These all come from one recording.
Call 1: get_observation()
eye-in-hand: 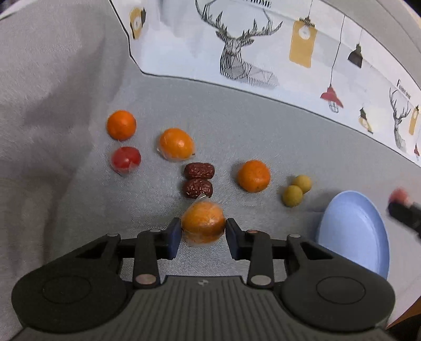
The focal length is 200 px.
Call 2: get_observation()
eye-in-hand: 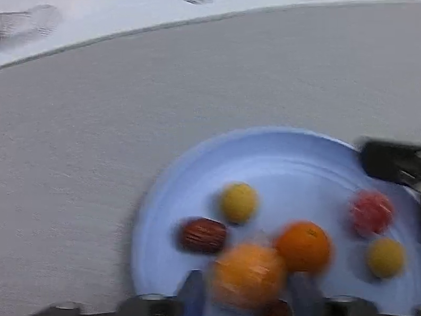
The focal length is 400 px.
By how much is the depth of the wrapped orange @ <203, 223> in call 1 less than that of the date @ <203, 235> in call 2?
0.093 m

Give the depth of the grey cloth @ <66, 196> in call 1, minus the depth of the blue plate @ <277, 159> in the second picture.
-0.111 m

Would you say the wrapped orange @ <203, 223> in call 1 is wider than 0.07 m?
nope

